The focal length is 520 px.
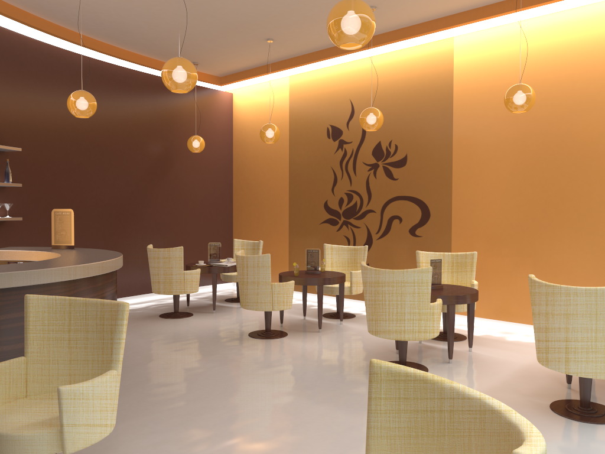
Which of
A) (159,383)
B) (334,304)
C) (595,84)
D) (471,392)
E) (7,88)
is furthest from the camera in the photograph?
(334,304)

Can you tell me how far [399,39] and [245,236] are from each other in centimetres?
465

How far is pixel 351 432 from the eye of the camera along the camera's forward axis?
140 inches

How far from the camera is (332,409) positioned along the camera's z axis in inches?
156

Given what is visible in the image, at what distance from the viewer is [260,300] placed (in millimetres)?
6012

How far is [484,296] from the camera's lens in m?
6.89

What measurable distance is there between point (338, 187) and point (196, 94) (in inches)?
128

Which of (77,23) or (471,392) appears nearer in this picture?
(471,392)

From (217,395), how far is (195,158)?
6.07 meters

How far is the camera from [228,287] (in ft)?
34.0

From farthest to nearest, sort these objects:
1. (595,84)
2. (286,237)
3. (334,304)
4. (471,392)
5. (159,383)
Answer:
(286,237) > (334,304) > (595,84) > (159,383) > (471,392)

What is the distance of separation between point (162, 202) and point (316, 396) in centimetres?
573

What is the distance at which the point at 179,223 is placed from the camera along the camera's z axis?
9339mm

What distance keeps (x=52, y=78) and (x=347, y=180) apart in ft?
14.9

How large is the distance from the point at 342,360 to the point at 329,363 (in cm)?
19

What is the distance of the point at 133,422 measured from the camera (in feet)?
12.2

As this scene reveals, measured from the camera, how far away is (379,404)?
165 centimetres

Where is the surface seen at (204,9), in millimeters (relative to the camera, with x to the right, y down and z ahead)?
(-1213, -2700, 6499)

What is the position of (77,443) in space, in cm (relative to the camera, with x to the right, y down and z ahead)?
(-107, 102, 248)

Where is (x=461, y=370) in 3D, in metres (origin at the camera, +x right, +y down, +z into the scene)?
(1.50, 1.36, 4.96)

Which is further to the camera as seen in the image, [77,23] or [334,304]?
[334,304]

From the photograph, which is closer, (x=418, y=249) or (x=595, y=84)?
(x=595, y=84)

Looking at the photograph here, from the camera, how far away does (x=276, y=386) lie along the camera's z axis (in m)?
4.47
